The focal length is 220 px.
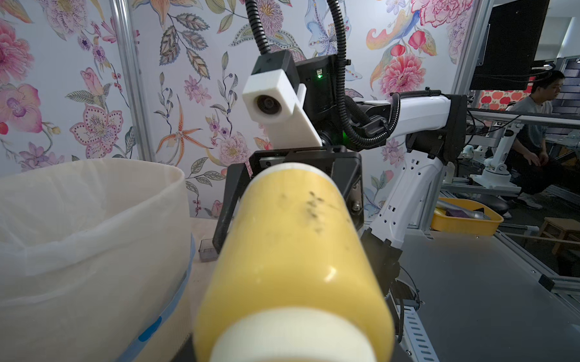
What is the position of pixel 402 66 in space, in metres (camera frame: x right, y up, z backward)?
(0.341, 0.325, -0.645)

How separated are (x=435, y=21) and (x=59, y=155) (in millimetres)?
1053

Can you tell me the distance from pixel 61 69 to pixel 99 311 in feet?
1.97

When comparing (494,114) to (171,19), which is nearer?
(171,19)

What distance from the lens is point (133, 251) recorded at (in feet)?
0.84

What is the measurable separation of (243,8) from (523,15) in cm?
79.7

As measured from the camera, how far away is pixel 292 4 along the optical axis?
2.026ft

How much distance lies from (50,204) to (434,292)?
0.80 m

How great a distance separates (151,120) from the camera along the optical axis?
78.2 cm

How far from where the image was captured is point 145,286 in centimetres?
28.6

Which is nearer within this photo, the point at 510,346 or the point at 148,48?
the point at 510,346

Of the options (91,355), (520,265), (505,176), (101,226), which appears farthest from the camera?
(505,176)

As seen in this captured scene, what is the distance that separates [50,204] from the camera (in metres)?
0.35

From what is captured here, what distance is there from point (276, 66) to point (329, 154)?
7.9 cm

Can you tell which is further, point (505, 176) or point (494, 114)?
point (505, 176)

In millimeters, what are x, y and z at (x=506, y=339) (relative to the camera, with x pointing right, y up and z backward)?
(443, -304, -450)

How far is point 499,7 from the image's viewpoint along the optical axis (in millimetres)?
639

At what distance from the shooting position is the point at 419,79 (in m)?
0.65

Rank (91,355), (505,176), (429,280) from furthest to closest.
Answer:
(505,176), (429,280), (91,355)

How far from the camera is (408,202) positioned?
16.40 inches

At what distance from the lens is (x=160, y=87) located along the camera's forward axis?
738mm

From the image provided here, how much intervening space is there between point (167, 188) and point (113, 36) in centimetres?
66.5

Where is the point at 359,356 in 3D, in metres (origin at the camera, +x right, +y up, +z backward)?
(0.013, -0.031, -0.041)
